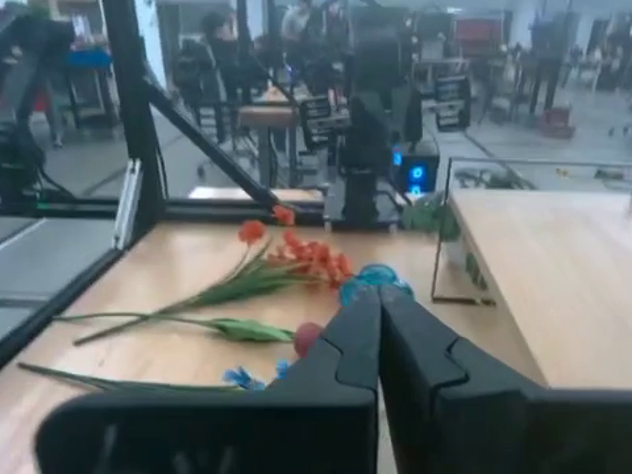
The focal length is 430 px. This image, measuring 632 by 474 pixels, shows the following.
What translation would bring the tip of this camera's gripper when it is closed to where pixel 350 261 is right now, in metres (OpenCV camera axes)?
(0.035, 0.017, 0.503)

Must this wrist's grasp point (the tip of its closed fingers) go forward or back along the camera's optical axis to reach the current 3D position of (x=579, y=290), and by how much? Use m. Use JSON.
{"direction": "forward", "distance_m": 0.155}

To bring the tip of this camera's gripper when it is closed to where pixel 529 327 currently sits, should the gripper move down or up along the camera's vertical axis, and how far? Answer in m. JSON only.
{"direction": "down", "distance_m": 0.032}

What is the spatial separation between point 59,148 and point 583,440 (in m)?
4.842

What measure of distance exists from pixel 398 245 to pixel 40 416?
478mm

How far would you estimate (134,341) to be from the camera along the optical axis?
0.455 meters

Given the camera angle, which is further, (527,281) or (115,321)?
(115,321)

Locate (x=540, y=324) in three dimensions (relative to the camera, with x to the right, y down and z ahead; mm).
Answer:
(126, 49, 233)

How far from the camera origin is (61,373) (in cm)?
40.8

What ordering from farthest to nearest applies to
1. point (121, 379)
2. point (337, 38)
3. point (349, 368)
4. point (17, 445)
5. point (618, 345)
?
point (337, 38) → point (121, 379) → point (17, 445) → point (618, 345) → point (349, 368)

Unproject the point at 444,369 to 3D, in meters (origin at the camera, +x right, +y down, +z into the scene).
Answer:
(0.019, 0.020, 0.063)

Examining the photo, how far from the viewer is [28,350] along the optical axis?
0.446 meters

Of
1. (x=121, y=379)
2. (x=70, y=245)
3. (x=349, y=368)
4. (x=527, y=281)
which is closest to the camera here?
(x=349, y=368)

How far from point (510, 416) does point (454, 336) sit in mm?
34

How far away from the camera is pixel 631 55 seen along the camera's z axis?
3.625 m

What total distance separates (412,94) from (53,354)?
45.1 cm

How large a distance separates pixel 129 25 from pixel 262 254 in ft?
1.255

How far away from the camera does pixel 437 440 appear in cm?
6.1

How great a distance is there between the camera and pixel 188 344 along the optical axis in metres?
0.451

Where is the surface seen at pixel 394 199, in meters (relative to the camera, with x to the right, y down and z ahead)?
(0.132, -0.063, 0.713)

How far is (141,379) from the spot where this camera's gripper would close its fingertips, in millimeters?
363

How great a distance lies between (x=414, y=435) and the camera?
0.072m

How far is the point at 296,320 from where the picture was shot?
486 mm

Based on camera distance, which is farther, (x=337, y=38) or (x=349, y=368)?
(x=337, y=38)

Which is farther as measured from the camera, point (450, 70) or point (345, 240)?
point (345, 240)

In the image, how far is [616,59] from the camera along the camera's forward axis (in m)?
3.677

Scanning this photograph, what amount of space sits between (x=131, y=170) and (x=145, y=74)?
0.494ft
